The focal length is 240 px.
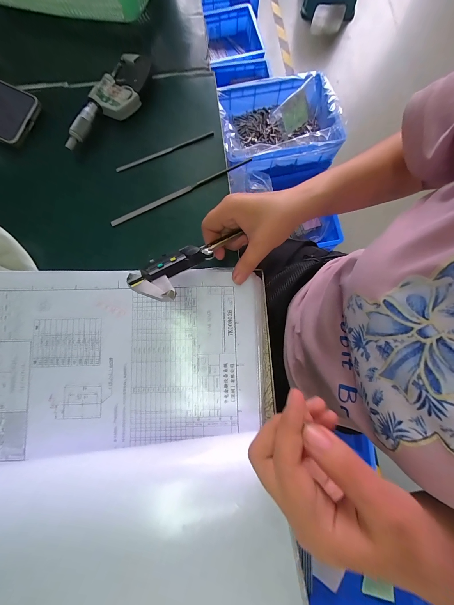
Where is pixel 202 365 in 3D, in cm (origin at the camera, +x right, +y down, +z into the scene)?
(-2.7, 6.8, 26.3)

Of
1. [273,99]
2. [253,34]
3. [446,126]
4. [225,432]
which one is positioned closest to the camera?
[446,126]

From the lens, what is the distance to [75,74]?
15.81 inches

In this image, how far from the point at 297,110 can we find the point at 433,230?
0.925m

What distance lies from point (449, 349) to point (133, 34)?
542 mm

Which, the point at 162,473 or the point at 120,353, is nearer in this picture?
the point at 162,473

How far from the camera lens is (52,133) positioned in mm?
344

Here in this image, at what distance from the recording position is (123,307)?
267 millimetres

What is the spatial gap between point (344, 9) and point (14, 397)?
79.53 inches

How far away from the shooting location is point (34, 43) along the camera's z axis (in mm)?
371

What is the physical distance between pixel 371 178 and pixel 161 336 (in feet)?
0.931

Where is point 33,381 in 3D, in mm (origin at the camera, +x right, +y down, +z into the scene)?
(-205, 84, 258)

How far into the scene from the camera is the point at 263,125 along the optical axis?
0.909m

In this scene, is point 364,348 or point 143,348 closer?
point 364,348

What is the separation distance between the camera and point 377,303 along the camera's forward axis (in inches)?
7.70

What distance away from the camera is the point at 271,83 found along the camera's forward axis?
843 millimetres

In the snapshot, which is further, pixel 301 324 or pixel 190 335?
pixel 301 324

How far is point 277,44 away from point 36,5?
1406 mm

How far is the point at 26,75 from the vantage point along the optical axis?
15.79 inches

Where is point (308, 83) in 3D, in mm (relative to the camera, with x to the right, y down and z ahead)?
(288, -773, 855)

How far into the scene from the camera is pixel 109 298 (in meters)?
0.268

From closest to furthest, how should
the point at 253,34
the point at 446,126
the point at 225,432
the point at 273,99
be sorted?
the point at 446,126
the point at 225,432
the point at 273,99
the point at 253,34

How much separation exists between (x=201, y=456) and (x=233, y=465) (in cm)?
3.0
